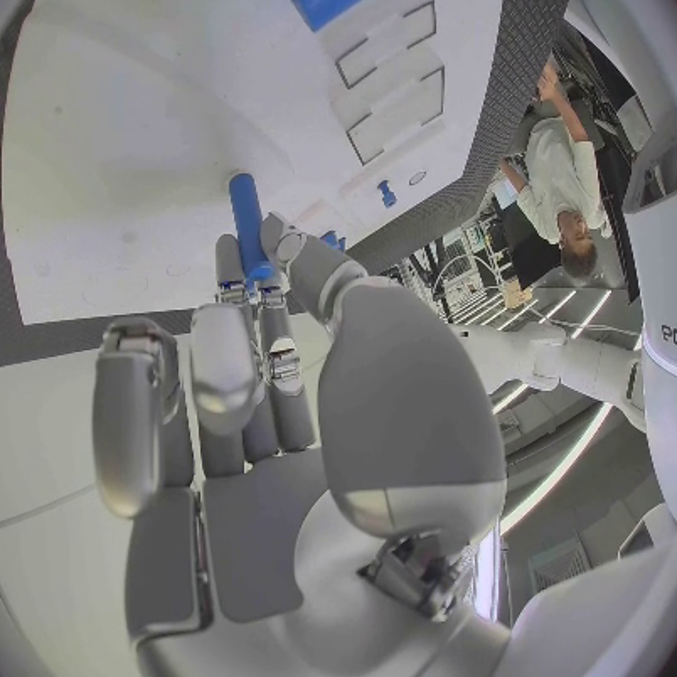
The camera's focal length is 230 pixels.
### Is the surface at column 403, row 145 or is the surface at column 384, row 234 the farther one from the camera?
the surface at column 384, row 234

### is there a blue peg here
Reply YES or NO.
YES

